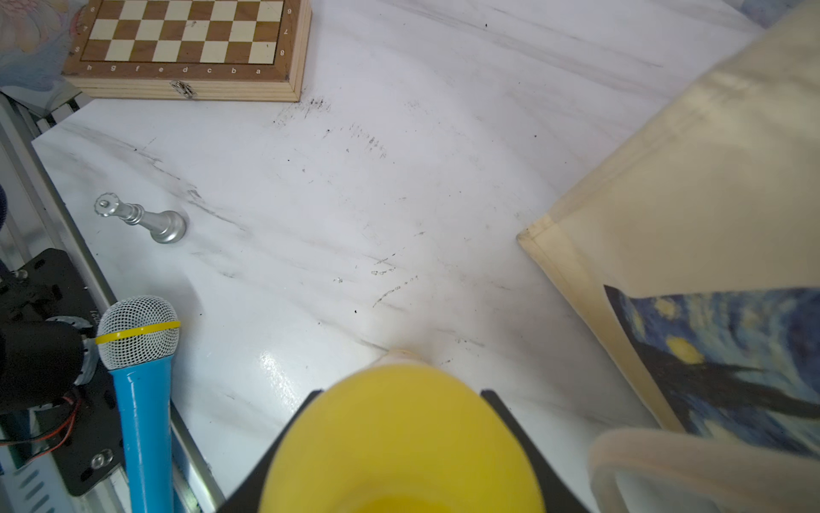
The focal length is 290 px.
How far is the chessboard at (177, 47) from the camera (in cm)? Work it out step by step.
True size ≈ 24.6 cm
Edge pixels: (72, 45), (306, 50)
Size in pixels = √((306 - 72)² + (50 - 45)²) = 234 px
Distance = focal length · true size / size in pixels = 290 · 24.6 / 234 = 30.5 cm
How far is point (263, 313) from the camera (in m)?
0.263
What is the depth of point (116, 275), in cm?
27.4
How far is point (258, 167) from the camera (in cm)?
29.7
